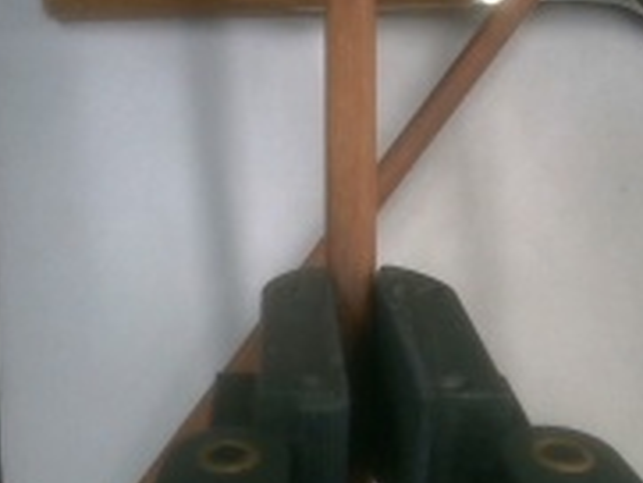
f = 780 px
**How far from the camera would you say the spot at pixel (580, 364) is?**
~169 mm

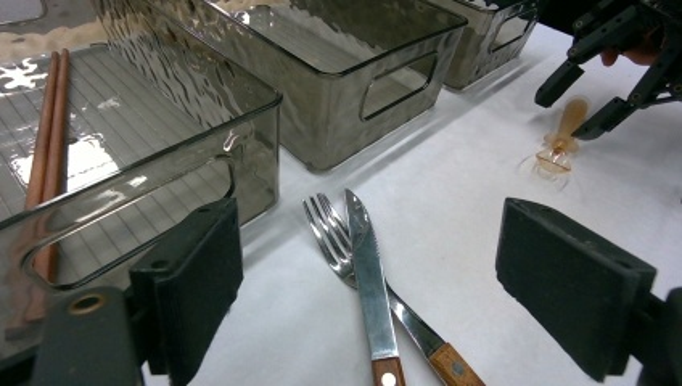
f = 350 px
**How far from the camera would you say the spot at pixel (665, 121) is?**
~351 mm

